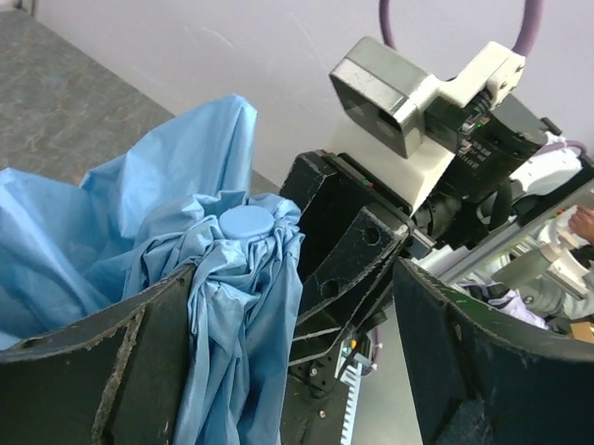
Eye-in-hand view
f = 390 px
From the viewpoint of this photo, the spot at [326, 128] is 29in away.
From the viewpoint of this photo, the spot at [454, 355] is 3in away.
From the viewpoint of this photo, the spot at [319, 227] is 8in away.
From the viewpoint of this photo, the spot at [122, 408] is 3in away.
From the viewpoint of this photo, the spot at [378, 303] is 8in away.
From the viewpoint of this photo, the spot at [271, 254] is 6in away.
